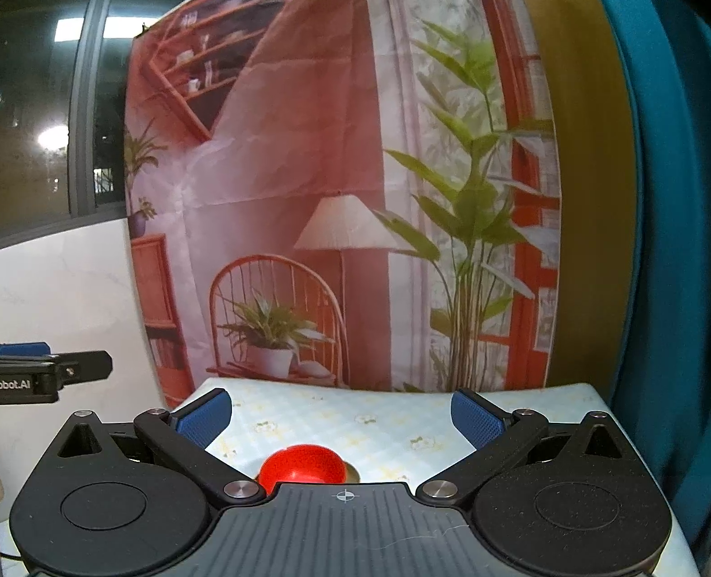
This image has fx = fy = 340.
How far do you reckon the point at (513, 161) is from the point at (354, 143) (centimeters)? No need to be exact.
35 centimeters.
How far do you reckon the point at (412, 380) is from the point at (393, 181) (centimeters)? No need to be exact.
48 centimeters.
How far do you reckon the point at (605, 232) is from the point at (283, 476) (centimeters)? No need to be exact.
84 centimeters.
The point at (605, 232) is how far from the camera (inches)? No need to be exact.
25 inches.
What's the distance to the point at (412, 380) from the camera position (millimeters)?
817 millimeters.
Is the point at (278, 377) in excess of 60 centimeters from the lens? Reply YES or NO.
YES.
